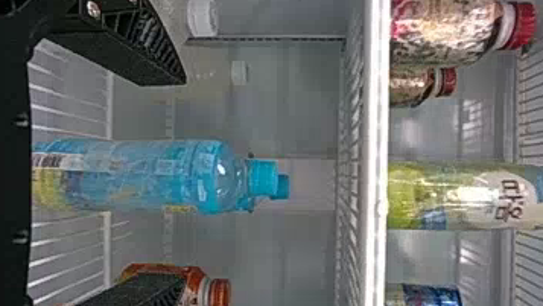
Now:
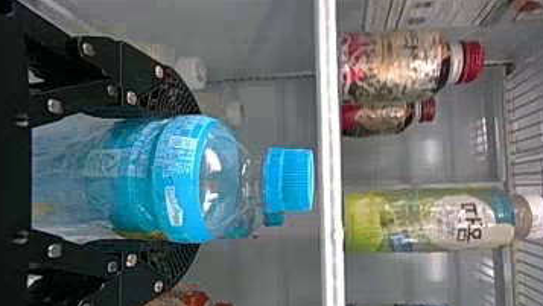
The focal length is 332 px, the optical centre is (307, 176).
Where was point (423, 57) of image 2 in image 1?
[474, 15]
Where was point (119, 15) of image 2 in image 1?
out of view
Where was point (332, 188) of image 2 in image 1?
[378, 155]
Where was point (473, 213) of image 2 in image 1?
[514, 191]
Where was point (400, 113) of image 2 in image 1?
[421, 83]
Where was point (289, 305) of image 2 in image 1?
[284, 282]
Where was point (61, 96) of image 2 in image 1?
moved
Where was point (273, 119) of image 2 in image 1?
[274, 86]
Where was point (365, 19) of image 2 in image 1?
out of view
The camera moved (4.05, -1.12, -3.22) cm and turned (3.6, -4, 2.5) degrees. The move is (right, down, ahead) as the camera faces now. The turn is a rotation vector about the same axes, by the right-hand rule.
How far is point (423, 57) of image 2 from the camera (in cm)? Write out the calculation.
Match in image 1: (474, 15)
Lens distortion: small
Without the rotation = (474, 15) rotated by (-3.6, 4, -2.5) degrees = (492, 27)
Parallax in x = 492 − 423 = 69 px
Pixels from centre = 492 − 307 = 185 px
Depth = (focal length × move right − pixels from centre × move ahead) ÷ parallax = (332 × 4.05 − 185 × (-3.22)) ÷ 69 = (1344.6 − (-595.7)) ÷ 69 = 1940.3 ÷ 69 = 28.1 cm
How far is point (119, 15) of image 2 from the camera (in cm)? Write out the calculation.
Match in image 1: out of view, so can't triangulate
Depth by eye ≈ 37.0 cm
